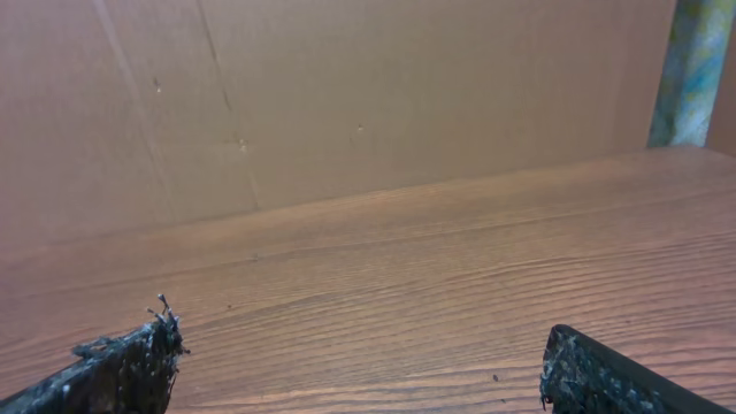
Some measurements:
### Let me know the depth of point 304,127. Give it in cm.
Around 58.8cm

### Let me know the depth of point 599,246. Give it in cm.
Around 40.3cm

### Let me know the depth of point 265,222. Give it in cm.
Around 59.4cm

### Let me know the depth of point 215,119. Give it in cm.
Around 58.1cm

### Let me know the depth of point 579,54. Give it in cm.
Around 55.0cm

